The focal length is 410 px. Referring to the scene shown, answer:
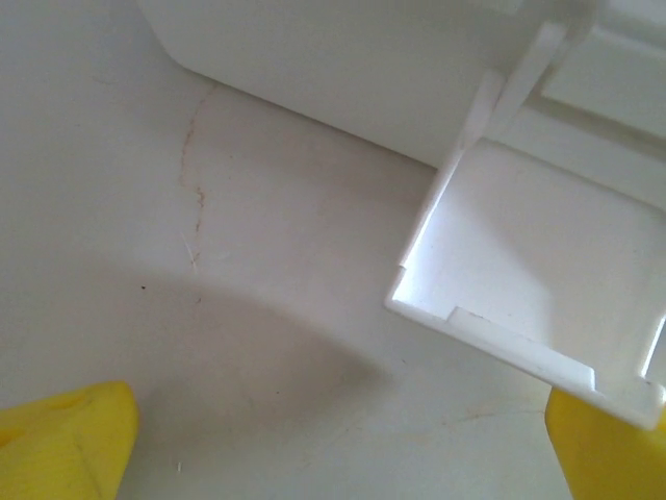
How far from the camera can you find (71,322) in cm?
11.0

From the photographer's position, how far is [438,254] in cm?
7.6

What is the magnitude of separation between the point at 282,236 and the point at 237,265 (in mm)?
15

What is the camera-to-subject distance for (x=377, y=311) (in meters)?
0.110

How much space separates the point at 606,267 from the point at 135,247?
0.375 ft

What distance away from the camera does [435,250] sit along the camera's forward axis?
0.249ft

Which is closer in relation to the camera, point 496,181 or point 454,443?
point 496,181

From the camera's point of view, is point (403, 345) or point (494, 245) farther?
point (403, 345)

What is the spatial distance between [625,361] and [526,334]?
0.70 inches

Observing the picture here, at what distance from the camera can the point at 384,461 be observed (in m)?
0.100

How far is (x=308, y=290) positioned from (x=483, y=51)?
0.069m

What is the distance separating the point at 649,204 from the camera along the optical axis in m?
0.079

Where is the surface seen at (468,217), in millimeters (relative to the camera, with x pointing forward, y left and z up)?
(78, -26, 6)

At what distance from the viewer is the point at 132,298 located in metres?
0.111

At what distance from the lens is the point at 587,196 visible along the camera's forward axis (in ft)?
0.262

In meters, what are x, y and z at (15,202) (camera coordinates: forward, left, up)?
(0.119, 0.094, 0.014)

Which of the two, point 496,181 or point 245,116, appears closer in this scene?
point 496,181
